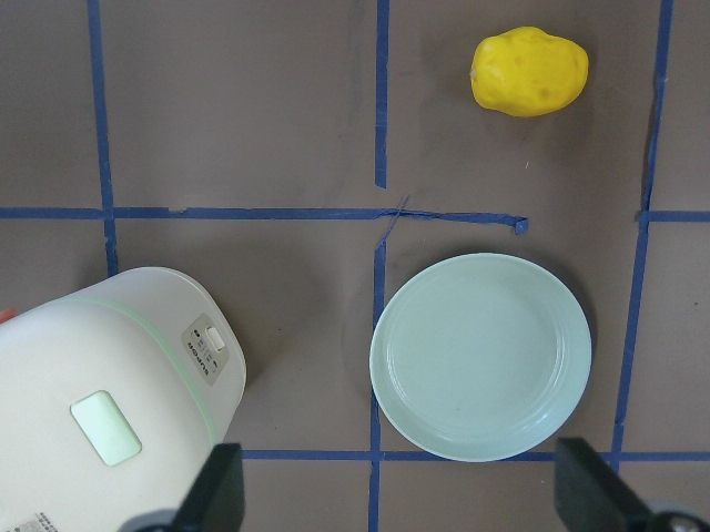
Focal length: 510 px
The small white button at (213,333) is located two hundred seventy-five millimetres from the end effector's fingertips.
